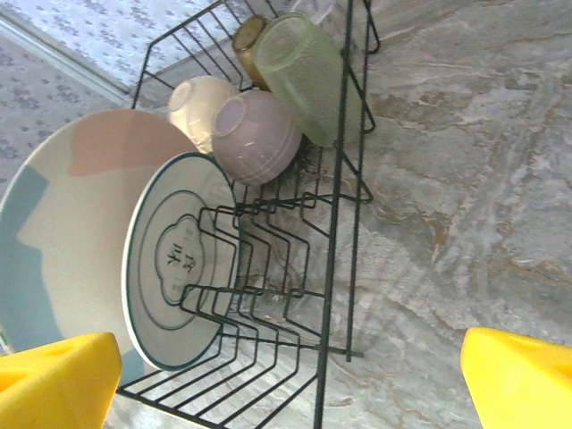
Input: Is the cup inside a full-height crop that spans from the image's left edge to the gripper?
Output: yes
Input: To turn away from the cream bowl seen at (x=199, y=100), should the wrist camera pan right or left?
Output: right
Input: Is the gripper's left side, from the camera's view, the side facing the cup?
Output: yes
Input: Which direction, right or left, would you tug the ringed plate seen at (x=175, y=259) to get it nearer the middle of the image?
Output: right
